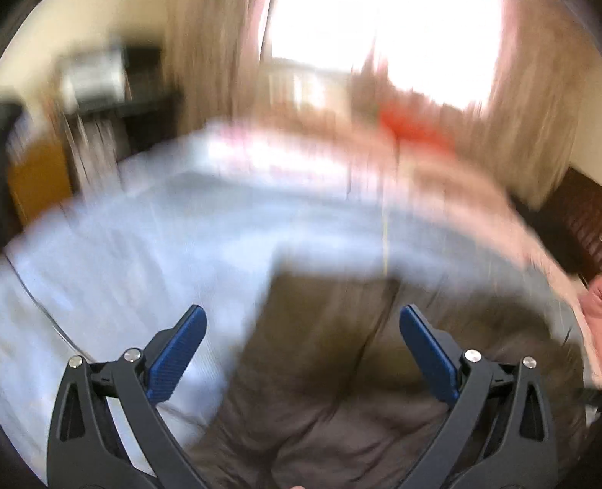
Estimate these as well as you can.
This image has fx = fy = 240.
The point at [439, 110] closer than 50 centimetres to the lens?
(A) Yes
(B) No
B
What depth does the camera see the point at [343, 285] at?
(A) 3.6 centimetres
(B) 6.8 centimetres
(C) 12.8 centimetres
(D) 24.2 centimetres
D
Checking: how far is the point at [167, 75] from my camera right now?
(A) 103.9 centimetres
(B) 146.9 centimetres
A
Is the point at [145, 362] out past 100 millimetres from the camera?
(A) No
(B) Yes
A
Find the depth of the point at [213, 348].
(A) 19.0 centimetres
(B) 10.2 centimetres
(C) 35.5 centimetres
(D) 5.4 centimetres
A
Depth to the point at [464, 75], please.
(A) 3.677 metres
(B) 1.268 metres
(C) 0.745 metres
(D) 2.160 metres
C
